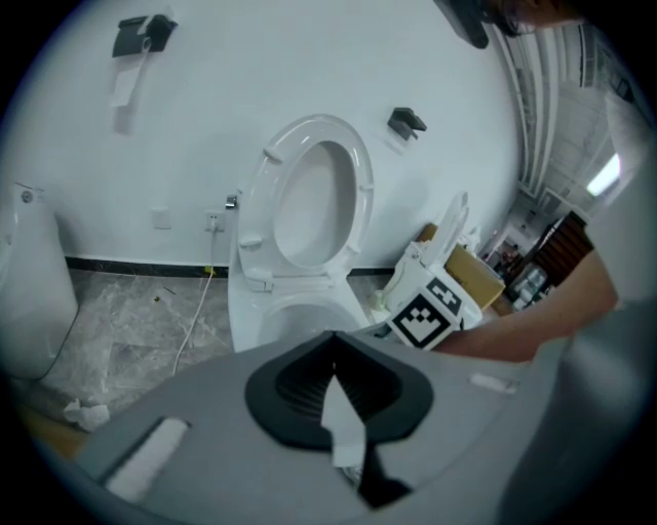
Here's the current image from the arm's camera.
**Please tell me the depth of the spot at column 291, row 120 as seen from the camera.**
0.461 m

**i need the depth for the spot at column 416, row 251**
0.919 m

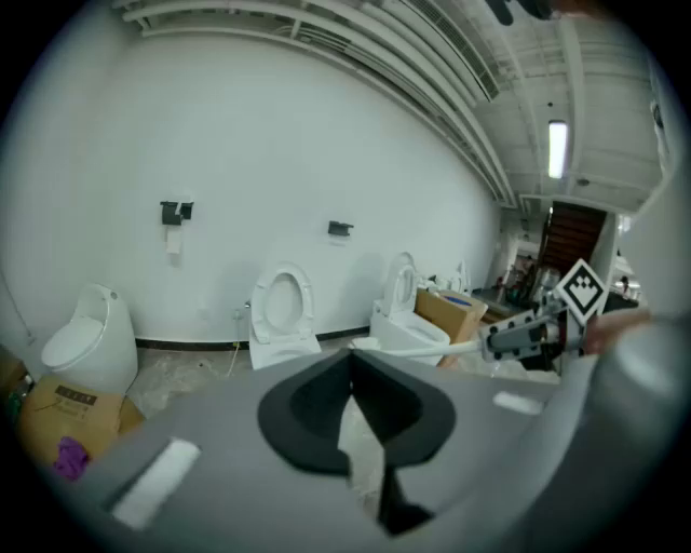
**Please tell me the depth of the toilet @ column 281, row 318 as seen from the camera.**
0.901 m

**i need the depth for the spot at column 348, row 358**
0.098 m

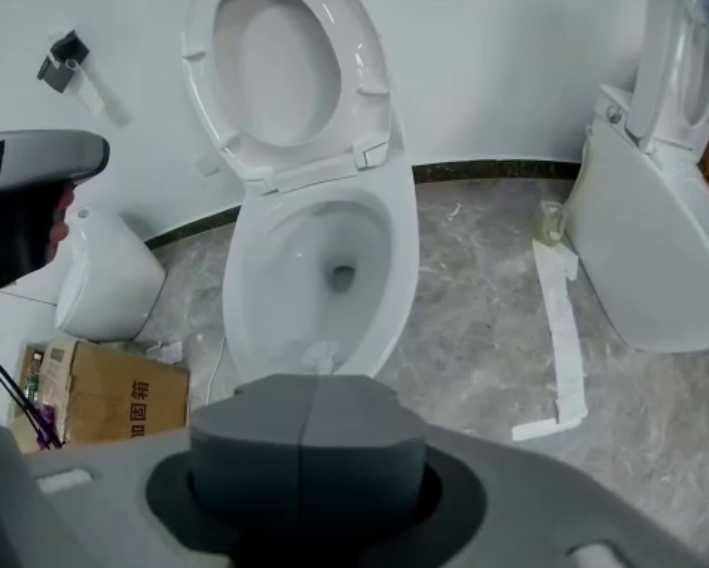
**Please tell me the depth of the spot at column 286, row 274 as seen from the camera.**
0.529 m

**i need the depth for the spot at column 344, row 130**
0.380 m

